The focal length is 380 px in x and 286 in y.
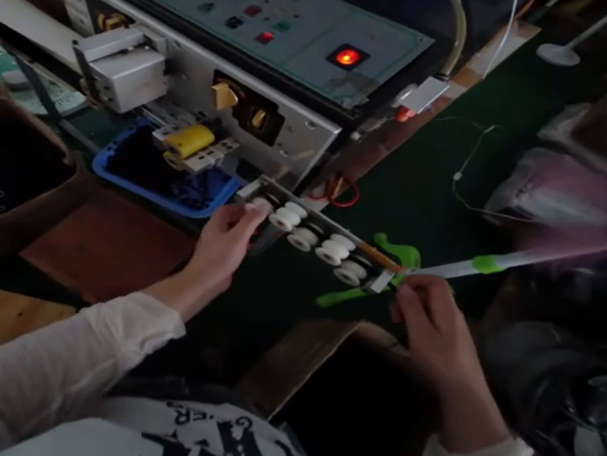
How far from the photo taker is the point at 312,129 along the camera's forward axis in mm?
339

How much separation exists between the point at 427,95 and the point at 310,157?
527mm

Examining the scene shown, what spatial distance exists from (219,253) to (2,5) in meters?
0.520

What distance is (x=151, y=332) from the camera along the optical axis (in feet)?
1.129

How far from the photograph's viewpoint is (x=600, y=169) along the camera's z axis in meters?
1.821

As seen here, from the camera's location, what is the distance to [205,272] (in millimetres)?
381

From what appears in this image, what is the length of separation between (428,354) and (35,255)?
0.714 metres

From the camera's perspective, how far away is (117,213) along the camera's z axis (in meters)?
0.841

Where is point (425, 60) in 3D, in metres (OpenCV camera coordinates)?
(0.114, -0.202, 0.332)

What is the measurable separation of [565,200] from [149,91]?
5.805 feet

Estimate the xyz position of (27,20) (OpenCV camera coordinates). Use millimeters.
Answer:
(-364, -354, 390)

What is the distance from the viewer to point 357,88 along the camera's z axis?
0.317 m

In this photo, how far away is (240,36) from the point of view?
12.53 inches

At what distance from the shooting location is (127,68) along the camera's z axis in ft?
1.061

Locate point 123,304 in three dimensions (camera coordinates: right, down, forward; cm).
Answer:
(-15.6, 8.4, 34.4)

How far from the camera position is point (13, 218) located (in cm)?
91.5

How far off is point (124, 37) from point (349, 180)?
0.448 meters
